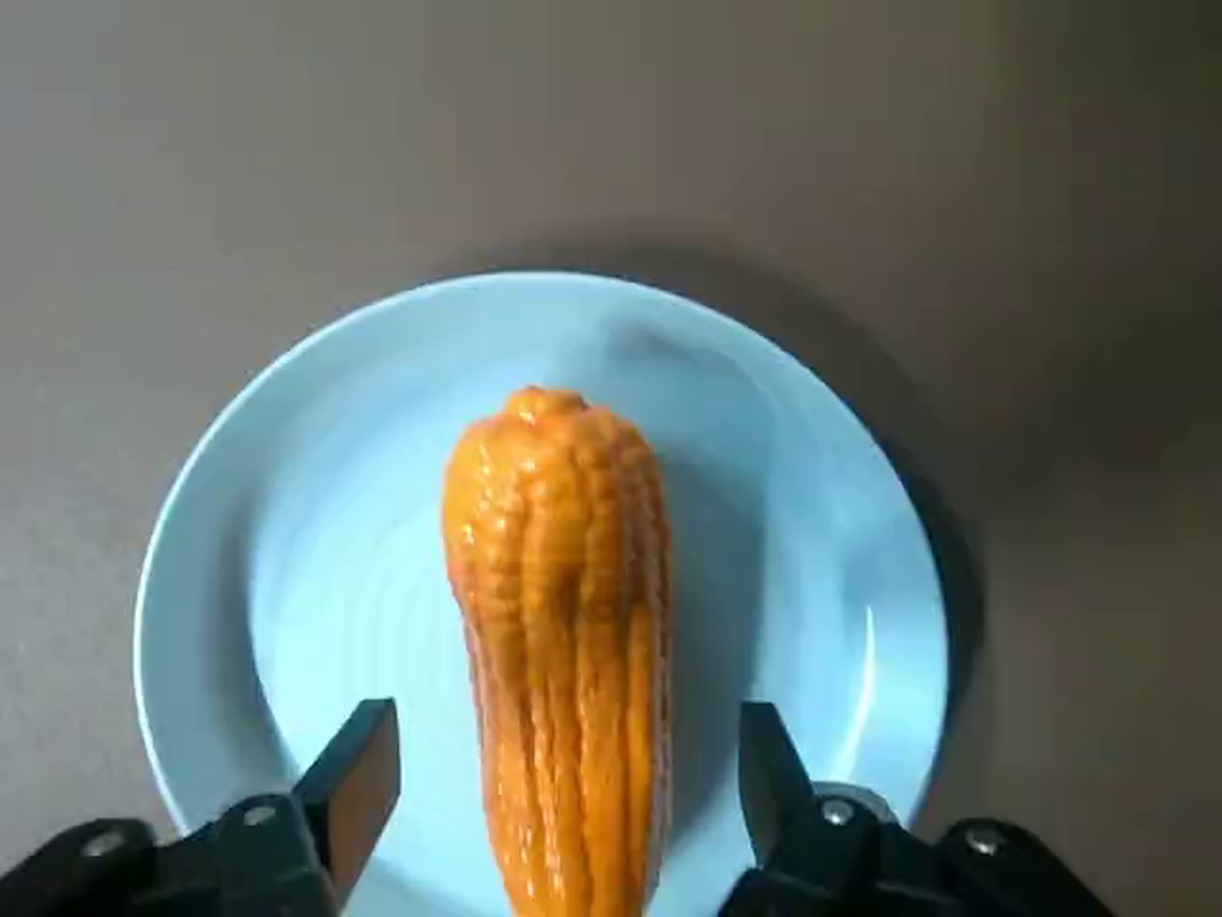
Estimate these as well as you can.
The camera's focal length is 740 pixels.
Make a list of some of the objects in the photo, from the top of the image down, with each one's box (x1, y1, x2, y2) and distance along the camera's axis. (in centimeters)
- light blue plate: [136, 273, 947, 917], 17.8 cm
- orange corn cob: [443, 388, 670, 917], 13.0 cm

